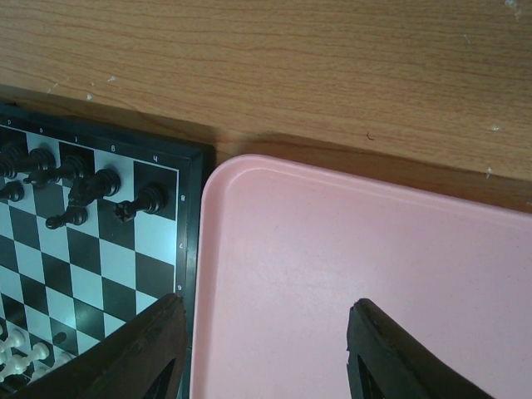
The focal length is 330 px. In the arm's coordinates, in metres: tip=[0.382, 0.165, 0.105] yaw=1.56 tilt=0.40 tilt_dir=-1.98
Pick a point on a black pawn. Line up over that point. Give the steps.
Black pawn: pixel (76, 215)
Where the gripper would land: (331, 217)
Offset right in the image ~ -0.168 m
Offset up in the image ~ -0.016 m
Image right, in the arm's axes = (cos(yaw), sin(yaw)) = (cos(1.56), sin(1.56)) = (0.011, 1.000)
Image up, in the arm's axes = (-sin(yaw), cos(yaw)) = (-1.000, 0.011)
Move = offset right * image right + offset up * image up = -0.168 * (0.011, 1.000) + (-0.016) * (-1.000, 0.011) = (0.014, -0.168) m
Target = tip + move = (0.382, 0.165) + (0.014, -0.168) = (0.396, -0.003) m
Length of the move = sqrt(0.014**2 + (-0.168)**2) = 0.169 m
Lined up already (within 0.02 m)? 0.169 >= 0.02, so no
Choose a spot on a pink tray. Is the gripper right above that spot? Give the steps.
Pink tray: pixel (302, 240)
Where the gripper would land: (331, 217)
Offset right in the image ~ -0.016 m
Offset up in the image ~ -0.016 m
Image right, in the arm's axes = (cos(yaw), sin(yaw)) = (cos(1.56), sin(1.56)) = (0.011, 1.000)
Image up, in the arm's axes = (-sin(yaw), cos(yaw)) = (-1.000, 0.011)
Move = offset right * image right + offset up * image up = -0.016 * (0.011, 1.000) + (-0.016) * (-1.000, 0.011) = (0.016, -0.016) m
Target = tip + move = (0.382, 0.165) + (0.016, -0.016) = (0.398, 0.149) m
Length of the move = sqrt(0.016**2 + (-0.016)**2) = 0.023 m
Lined up (within 0.02 m)? 0.023 >= 0.02, so no
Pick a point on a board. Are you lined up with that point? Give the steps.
Board: pixel (76, 282)
Where the gripper would land: (331, 217)
Offset right in the image ~ -0.190 m
Offset up in the image ~ -0.076 m
Image right, in the arm's axes = (cos(yaw), sin(yaw)) = (cos(1.56), sin(1.56)) = (0.011, 1.000)
Image up, in the arm's axes = (-sin(yaw), cos(yaw)) = (-1.000, 0.011)
Move = offset right * image right + offset up * image up = -0.190 * (0.011, 1.000) + (-0.076) * (-1.000, 0.011) = (0.074, -0.191) m
Target = tip + move = (0.382, 0.165) + (0.074, -0.191) = (0.456, -0.026) m
Length of the move = sqrt(0.074**2 + (-0.191)**2) = 0.205 m
Lined up (within 0.02 m)? 0.205 >= 0.02, so no
